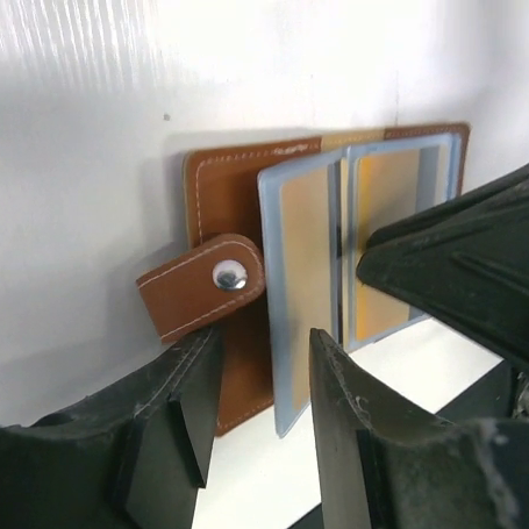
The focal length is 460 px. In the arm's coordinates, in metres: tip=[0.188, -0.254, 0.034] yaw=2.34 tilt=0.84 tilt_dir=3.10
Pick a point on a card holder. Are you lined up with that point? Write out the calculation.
Card holder: at (222, 206)
Going straight down, the gripper lands at: (238, 322)
Offset right in the picture ≈ -0.005 m
Offset up in the picture ≈ 0.041 m
Picture right, in the arm's axes = (cos(yaw), sin(yaw)) = (cos(2.34), sin(2.34)) = (-0.696, 0.718)
Picture up, in the arm's axes = (-sin(yaw), cos(yaw)) = (-0.718, -0.696)
Move = offset right · picture right + offset up · picture up = -0.005 · (-0.696, 0.718) + 0.041 · (-0.718, -0.696) = (-0.026, -0.032) m
Target = tip + move = (0.188, -0.254) + (-0.026, -0.032) = (0.162, -0.286) m
Distance to move = √((-0.026)² + (-0.032)²) = 0.041 m
Lined up (within 0.02 m)? 0.041 ≥ 0.02, so no
